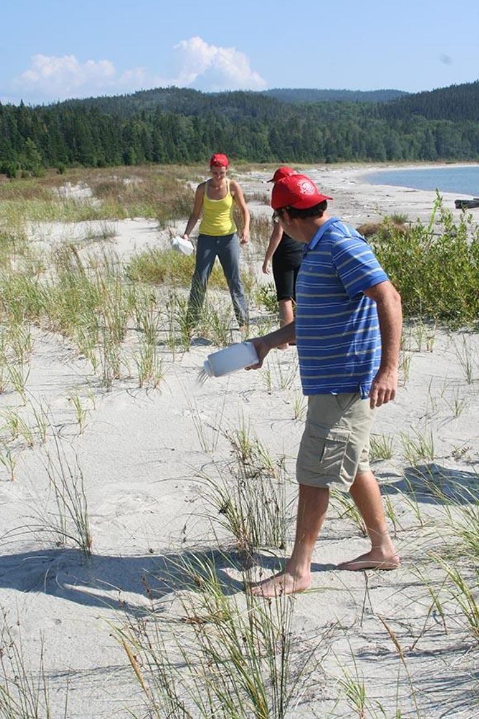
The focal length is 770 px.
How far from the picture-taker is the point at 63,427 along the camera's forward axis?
4.76 meters

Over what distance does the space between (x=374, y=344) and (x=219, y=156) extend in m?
4.54

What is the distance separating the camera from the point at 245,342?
10.3 ft

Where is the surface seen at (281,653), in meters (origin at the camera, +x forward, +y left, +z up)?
(2.18, -0.12, -0.84)

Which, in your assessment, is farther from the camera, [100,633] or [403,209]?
[403,209]

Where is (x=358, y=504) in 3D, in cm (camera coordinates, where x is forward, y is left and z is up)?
(301, -47, -57)

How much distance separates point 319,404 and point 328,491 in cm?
33

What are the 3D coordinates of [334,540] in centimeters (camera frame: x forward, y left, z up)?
(337, -42, -80)

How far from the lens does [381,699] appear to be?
2248 mm

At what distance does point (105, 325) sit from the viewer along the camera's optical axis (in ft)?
22.5

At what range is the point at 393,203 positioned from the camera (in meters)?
27.2

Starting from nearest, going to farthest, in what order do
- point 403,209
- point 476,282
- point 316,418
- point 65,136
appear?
point 316,418 → point 476,282 → point 403,209 → point 65,136

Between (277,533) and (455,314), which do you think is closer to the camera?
(277,533)

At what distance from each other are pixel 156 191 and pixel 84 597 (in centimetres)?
2352

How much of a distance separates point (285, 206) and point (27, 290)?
5.18 meters

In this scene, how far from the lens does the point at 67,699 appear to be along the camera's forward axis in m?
2.37

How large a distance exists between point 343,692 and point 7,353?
4600 mm

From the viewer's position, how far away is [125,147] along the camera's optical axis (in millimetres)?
76312

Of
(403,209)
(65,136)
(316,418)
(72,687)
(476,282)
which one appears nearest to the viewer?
(72,687)

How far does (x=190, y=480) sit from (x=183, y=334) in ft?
8.67

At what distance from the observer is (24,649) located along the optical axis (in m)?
2.63

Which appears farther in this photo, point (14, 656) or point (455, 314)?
point (455, 314)

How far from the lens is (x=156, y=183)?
31.3 metres
